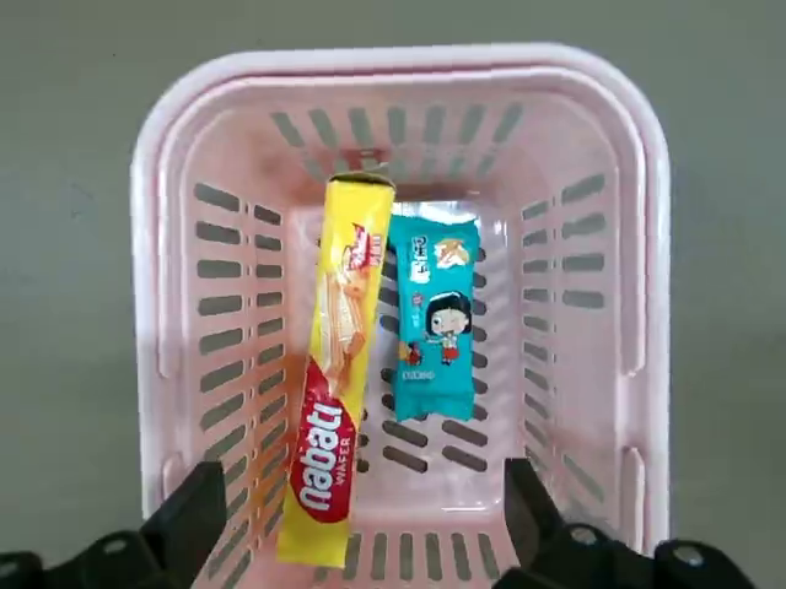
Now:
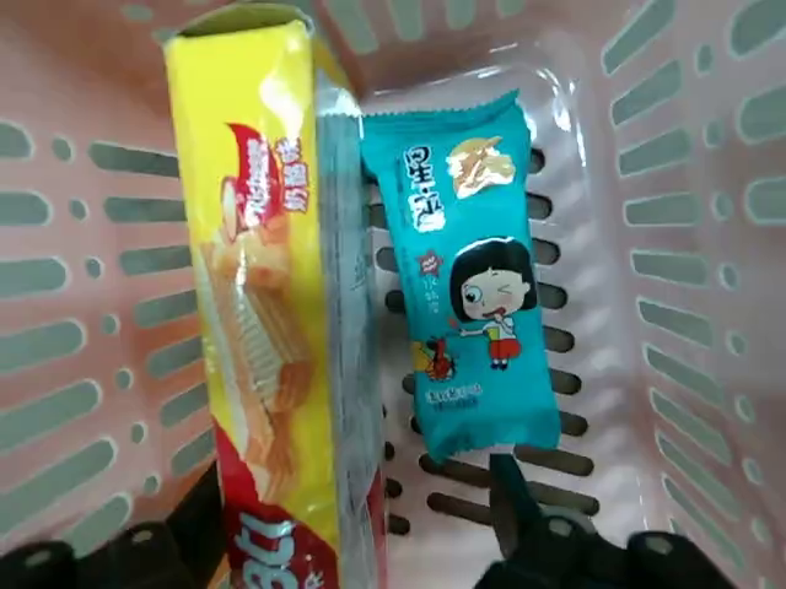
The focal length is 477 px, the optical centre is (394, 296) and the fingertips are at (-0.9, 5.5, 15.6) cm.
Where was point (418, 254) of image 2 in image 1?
[411, 293]
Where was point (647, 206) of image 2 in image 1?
[530, 292]
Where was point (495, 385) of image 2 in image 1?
[442, 374]
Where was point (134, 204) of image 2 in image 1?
[263, 239]
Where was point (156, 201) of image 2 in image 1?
[270, 239]
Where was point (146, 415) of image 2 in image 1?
[254, 355]
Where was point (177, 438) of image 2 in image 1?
[262, 373]
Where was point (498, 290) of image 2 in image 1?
[451, 320]
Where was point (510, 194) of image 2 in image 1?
[465, 271]
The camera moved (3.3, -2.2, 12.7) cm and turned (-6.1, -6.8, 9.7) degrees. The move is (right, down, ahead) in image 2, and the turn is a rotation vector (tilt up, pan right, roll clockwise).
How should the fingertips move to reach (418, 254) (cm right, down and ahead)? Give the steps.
Match in image 1: (411, 293)
Lens distortion: small
Corrected for the turn = (411, 293) rotated by (6.1, 6.8, -9.7) degrees = (463, 234)
Shift in x = 463 − 418 = 45 px
Pixels from centre = 463 − 394 = 69 px
Depth = (focal length × move right − pixels from centre × move ahead) ÷ shift = (477 × 3.3 − 69 × 12.7) ÷ 45 = (1574.1 − 876.3) ÷ 45 = 697.8 ÷ 45 = 15.5 cm
Right of the camera = (x − centre x) × depth ÷ focal length = (418 − 394) × 15.5 ÷ 477 = 0.8 cm
Down from the camera = (y − centre y) × depth ÷ focal length = (254 − 296) × 15.5 ÷ 477 = -1.4 cm
From the fingertips = (right, down, depth) − fingertips = (0.8, -1.4, 15.5) − (-0.9, 5.5, 15.6) = (1.7, -6.9, -0.1) cm
Would the fingertips close on that exact spot? no
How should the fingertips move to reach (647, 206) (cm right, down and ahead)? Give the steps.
Match in image 1: (530, 292)
Lens distortion: too large to triangulate
Estimated depth ≈ 14.8 cm
Right of the camera = (x − centre x) × depth ÷ focal length = (647 − 394) × 14.8 ÷ 477 = 7.8 cm
Down from the camera = (y − centre y) × depth ÷ focal length = (206 − 296) × 14.8 ÷ 477 = -2.8 cm
From the fingertips = (right, down, depth) − fingertips = (7.8, -2.8, 14.8) − (-0.9, 5.5, 15.6) = (8.7, -8.3, -0.8) cm
Would the fingertips close on that exact spot? no
